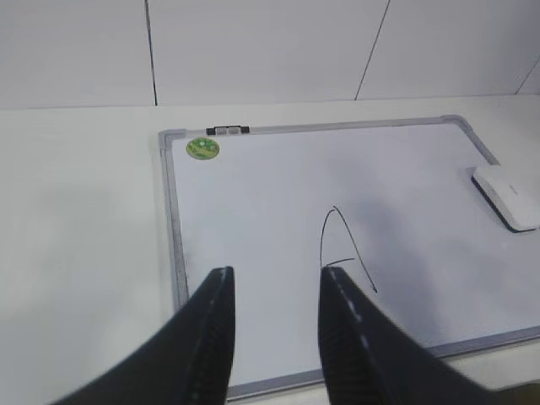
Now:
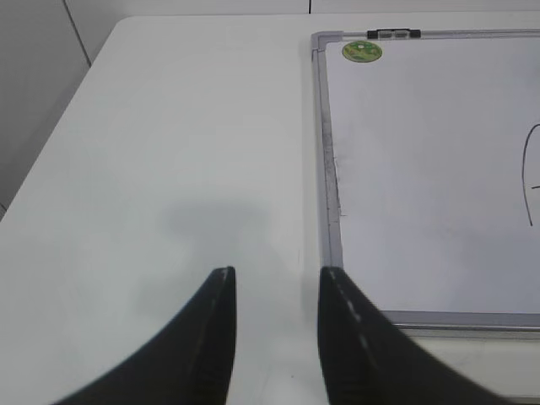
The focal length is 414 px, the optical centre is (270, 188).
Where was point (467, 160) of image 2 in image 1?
[283, 247]
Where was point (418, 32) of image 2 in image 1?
[248, 129]
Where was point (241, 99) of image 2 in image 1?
[98, 202]
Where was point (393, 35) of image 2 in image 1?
[228, 132]
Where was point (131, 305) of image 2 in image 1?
out of view
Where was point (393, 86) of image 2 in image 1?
[229, 182]
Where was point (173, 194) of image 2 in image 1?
[38, 311]
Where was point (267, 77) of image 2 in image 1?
[120, 176]
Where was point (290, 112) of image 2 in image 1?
[144, 212]
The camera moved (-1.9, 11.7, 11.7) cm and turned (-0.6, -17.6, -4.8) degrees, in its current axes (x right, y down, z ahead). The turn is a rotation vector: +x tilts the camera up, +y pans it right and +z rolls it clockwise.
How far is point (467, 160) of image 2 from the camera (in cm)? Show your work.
Same point in image 1: (283, 247)
Lens distortion: small
Corrected for the turn = (283, 247) rotated by (0.6, 17.6, 4.8) degrees = (410, 252)
Shift in y = 252 - 160 = 92 px
Pixels from centre = 252 - 188 = 64 px
Depth = (focal length * move down - pixels from centre * move ahead) / shift = (414 * 11.7 - 64 * 11.7) / 92 = (4843.8 - 748.8) / 92 = 4095 / 92 = 44.5 cm
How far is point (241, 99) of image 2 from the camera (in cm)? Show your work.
Same point in image 1: (98, 202)
Lens distortion: small
Corrected for the turn = (98, 202) rotated by (0.6, 17.6, 4.8) degrees = (234, 188)
Shift in y = 188 - 99 = 89 px
Pixels from centre = 188 - 188 = 0 px
Depth = (focal length * move down - pixels from centre * move ahead) / shift = (414 * 11.7 - 0 * 11.7) / 89 = (4843.8 - 0) / 89 = 4843.8 / 89 = 54.4 cm
